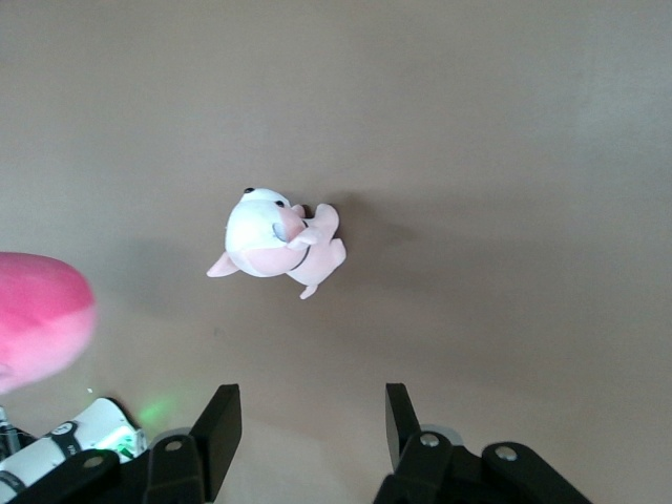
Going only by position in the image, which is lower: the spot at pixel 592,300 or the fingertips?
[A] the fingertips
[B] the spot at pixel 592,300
[A]

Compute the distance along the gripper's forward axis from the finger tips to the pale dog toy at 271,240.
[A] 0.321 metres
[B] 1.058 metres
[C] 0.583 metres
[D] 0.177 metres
[A]

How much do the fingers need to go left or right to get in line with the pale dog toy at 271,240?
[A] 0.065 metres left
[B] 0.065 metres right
[A]

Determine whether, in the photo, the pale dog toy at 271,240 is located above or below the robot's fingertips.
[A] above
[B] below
[A]

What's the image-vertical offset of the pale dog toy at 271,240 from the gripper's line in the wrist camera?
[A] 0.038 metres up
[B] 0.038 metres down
[A]

